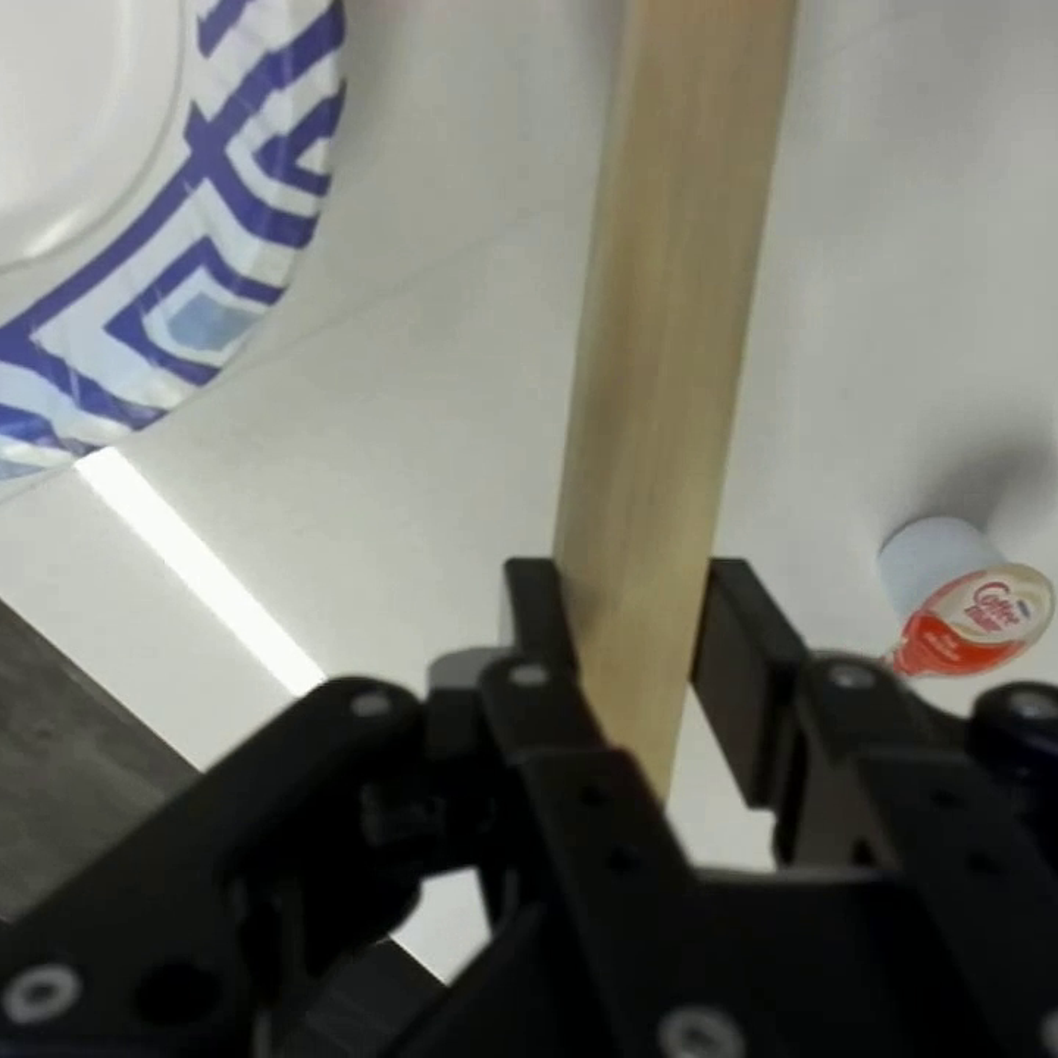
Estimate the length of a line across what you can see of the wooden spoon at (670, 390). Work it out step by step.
True size: about 2.3 cm
Edges: (575, 375), (735, 401)
Size in pixels = sqrt((735 - 575)^2 + (401 - 375)^2) = 162 px
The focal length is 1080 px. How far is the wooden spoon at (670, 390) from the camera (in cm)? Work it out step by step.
Distance from the camera = focal length * true size / size in pixels = 1080 * 2.3 / 162 = 15.3 cm
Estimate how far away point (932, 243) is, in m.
0.223
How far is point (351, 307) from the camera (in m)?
0.217
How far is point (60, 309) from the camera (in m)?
0.192
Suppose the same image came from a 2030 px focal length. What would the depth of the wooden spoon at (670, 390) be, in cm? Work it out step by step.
Distance from the camera = focal length * true size / size in pixels = 2030 * 2.3 / 162 = 28.8 cm
